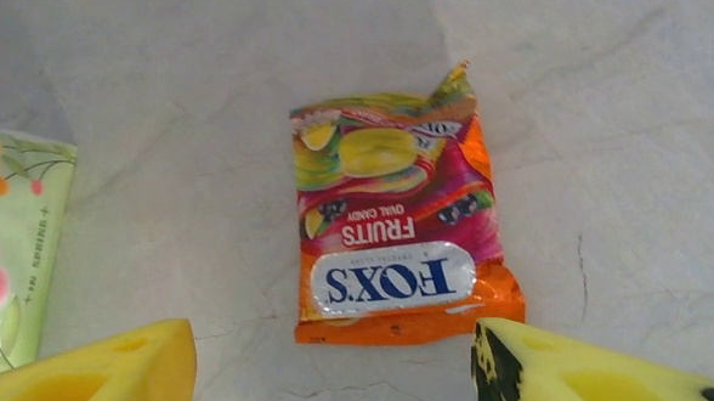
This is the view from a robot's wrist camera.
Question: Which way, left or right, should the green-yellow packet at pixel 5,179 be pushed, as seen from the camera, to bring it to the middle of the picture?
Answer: Right

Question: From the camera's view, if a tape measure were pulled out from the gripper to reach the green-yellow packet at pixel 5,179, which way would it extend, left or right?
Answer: Left

